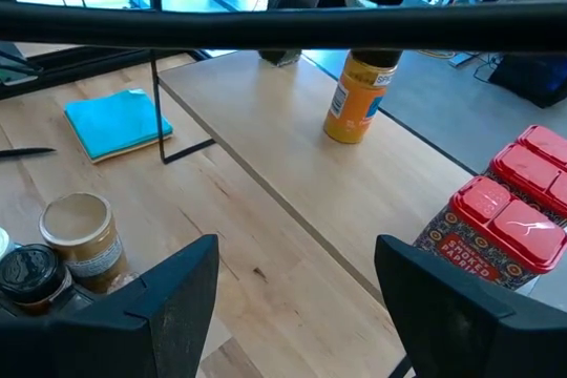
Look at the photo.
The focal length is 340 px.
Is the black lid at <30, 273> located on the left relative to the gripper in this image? Yes.
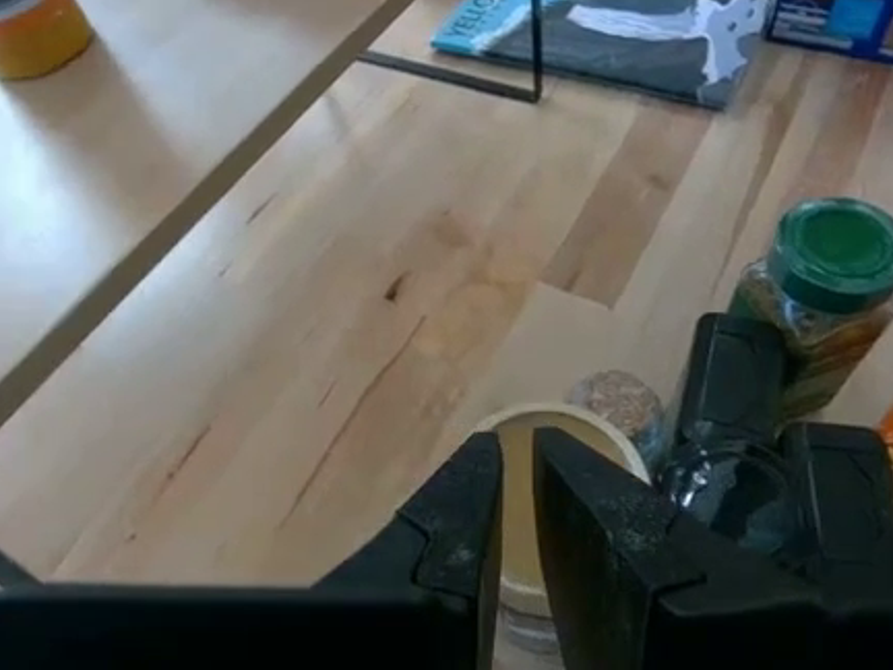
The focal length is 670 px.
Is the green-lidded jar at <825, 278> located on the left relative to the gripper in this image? No.
